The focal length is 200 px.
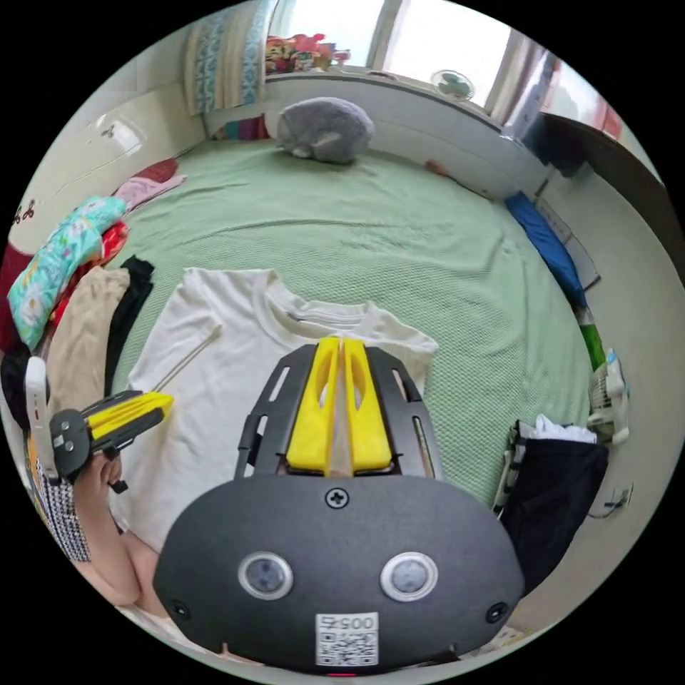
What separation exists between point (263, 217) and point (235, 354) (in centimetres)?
30.7

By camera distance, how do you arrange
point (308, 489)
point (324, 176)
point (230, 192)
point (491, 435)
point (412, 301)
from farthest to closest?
1. point (324, 176)
2. point (230, 192)
3. point (412, 301)
4. point (491, 435)
5. point (308, 489)

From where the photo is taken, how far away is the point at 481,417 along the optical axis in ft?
0.749

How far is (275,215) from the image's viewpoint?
35.4cm

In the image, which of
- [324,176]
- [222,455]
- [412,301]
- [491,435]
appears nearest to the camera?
[222,455]

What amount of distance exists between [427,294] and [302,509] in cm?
33.3

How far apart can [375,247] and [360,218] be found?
0.114 metres

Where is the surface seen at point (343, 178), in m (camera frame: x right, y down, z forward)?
(-0.005, -0.533, 0.497)

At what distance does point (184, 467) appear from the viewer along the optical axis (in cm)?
17.2

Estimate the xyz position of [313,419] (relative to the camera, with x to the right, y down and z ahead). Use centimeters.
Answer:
(-1.2, 2.7, 7.2)

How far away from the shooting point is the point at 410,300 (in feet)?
0.979

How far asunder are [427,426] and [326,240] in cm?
35.3

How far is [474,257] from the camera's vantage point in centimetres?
38.7

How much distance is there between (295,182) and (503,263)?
0.623 meters

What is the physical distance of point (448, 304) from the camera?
0.305 m

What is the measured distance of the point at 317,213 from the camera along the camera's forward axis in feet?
1.239

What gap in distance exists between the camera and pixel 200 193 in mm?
392

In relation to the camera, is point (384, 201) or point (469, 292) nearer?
point (469, 292)

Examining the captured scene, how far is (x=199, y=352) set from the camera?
22.6 cm

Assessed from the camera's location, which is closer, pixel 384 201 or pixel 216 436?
pixel 216 436

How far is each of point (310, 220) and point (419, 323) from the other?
0.978 feet

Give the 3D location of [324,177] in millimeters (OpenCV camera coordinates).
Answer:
(-64, -524, 483)

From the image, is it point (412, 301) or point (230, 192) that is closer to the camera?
point (412, 301)
